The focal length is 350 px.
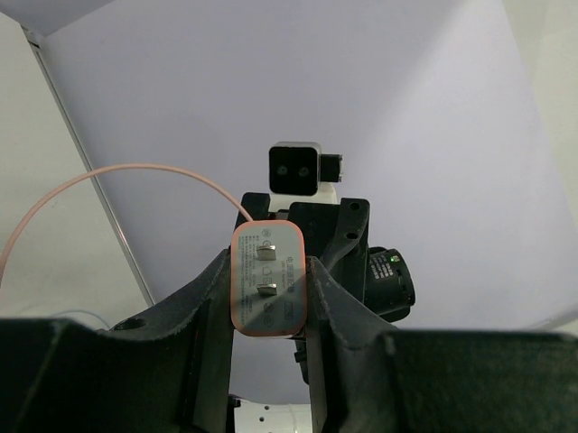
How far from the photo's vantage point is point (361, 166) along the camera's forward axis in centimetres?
70.8

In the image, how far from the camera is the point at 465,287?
0.720m

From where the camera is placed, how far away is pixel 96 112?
0.726 metres

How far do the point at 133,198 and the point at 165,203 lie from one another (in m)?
0.071

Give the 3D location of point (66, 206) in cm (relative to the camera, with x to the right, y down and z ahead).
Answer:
(-35.4, -2.0, 56.1)

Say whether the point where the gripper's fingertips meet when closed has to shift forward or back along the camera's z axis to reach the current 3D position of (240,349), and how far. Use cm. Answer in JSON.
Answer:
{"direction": "back", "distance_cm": 9.8}

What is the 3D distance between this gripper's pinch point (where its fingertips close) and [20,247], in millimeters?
447

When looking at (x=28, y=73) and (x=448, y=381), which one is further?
(x=28, y=73)

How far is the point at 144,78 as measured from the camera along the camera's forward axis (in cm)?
71.5

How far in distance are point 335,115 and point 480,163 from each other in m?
0.302

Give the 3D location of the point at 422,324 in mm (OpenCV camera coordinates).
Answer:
(280, 220, 731)

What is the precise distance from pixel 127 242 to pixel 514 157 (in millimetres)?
809

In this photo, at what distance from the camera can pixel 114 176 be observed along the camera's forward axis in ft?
2.415

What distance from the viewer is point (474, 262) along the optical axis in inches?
28.12

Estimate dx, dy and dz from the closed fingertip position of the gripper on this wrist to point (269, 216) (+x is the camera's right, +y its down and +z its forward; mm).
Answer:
(-8, -20, 126)

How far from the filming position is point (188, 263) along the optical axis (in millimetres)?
745

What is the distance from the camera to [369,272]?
1.031 ft

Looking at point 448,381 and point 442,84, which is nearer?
point 448,381

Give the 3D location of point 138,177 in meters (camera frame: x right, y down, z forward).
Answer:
(-0.311, -0.087, 0.734)

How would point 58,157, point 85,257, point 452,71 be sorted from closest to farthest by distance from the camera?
point 85,257 → point 58,157 → point 452,71

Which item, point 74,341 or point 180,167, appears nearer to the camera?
point 74,341

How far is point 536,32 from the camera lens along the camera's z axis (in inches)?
26.89

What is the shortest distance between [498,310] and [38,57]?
3.445 ft

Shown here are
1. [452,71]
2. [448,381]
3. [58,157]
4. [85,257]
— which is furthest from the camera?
[452,71]

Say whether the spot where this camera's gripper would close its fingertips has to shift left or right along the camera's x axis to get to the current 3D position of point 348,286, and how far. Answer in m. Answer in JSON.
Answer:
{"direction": "right", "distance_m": 0.046}

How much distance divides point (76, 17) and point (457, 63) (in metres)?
0.762

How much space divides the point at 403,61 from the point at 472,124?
183mm
